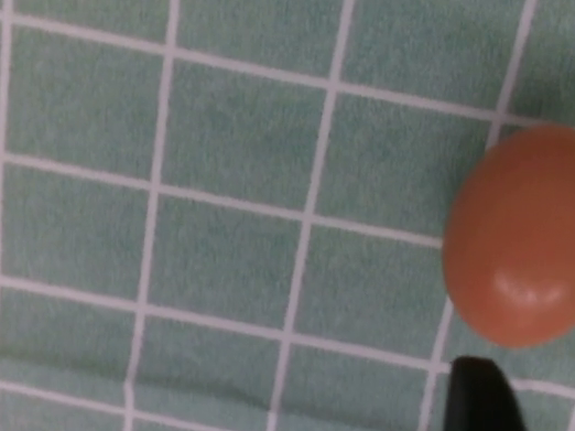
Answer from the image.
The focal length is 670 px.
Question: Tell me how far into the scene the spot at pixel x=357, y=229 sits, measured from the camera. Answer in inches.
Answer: 7.9 in.

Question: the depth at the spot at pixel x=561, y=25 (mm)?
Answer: 181 mm.

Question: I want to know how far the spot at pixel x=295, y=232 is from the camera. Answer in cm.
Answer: 20.4 cm.

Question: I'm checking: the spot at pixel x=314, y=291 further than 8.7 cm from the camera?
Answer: Yes.

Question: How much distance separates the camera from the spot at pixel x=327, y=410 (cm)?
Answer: 22.0 cm.

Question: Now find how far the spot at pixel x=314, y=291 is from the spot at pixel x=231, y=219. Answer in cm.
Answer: 3.4 cm.

